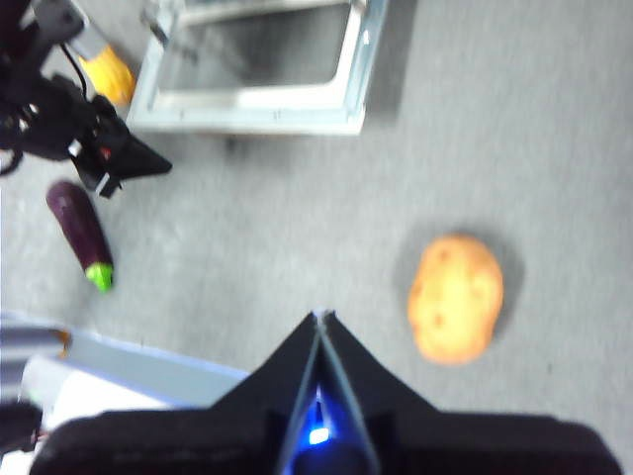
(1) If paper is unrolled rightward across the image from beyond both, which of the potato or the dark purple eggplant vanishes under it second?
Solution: the potato
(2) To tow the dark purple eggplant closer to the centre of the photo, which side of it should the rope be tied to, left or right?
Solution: right
